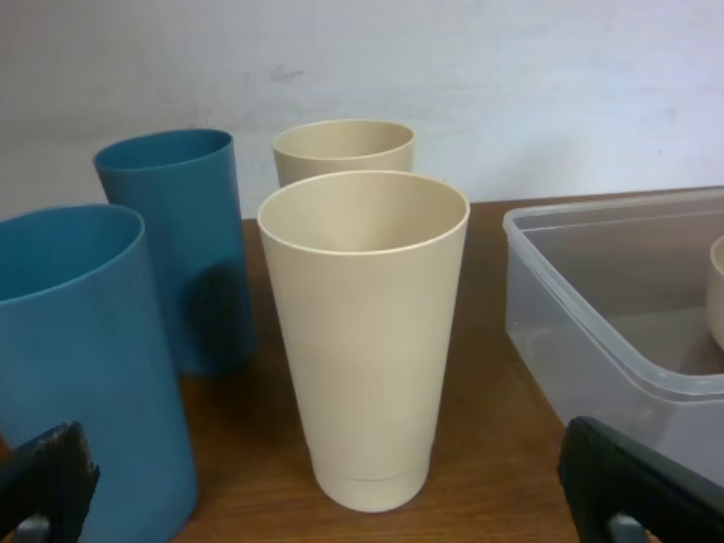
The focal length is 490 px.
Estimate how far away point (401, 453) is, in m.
0.244
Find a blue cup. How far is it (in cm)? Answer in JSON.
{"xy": [168, 171], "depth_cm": 28.2}
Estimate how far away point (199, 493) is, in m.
0.286
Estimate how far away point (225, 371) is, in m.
0.376
